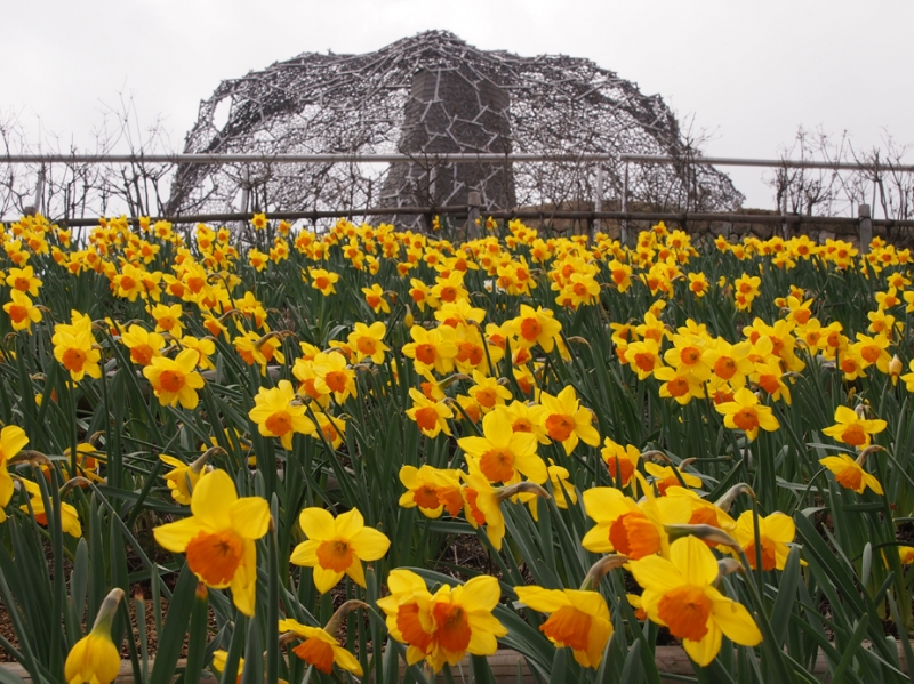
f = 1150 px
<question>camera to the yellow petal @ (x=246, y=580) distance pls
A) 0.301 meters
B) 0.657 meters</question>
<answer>B</answer>
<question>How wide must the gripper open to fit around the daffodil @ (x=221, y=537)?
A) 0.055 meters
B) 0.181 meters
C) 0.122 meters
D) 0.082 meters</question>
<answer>D</answer>
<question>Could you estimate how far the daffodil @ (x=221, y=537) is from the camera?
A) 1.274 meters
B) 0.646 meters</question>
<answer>B</answer>
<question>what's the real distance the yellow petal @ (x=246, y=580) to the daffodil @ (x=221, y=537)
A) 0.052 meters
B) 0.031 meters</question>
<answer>B</answer>
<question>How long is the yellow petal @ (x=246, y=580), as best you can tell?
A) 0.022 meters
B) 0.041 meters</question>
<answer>B</answer>
